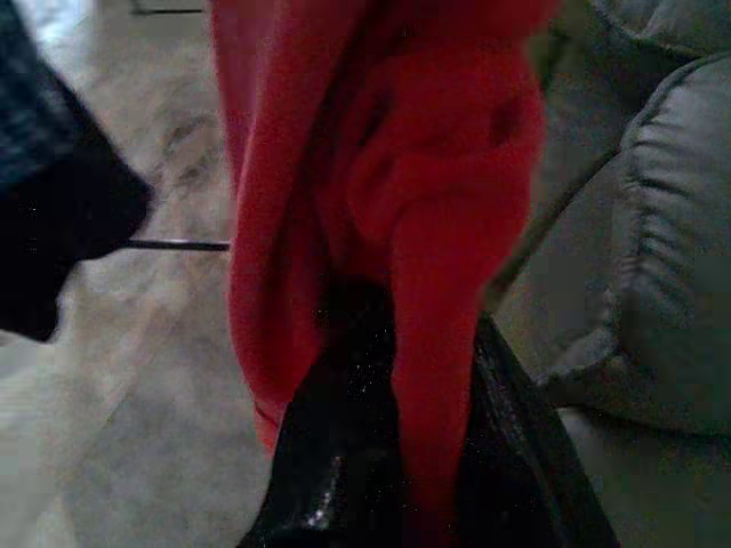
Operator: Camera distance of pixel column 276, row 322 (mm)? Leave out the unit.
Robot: 88
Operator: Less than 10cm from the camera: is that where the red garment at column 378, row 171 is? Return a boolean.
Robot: true
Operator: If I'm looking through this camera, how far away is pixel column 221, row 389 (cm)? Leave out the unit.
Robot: 66.1
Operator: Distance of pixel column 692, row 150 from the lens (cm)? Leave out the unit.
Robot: 24.0
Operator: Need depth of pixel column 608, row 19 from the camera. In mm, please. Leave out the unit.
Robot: 318
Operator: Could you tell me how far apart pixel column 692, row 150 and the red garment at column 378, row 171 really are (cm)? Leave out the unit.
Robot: 25.2
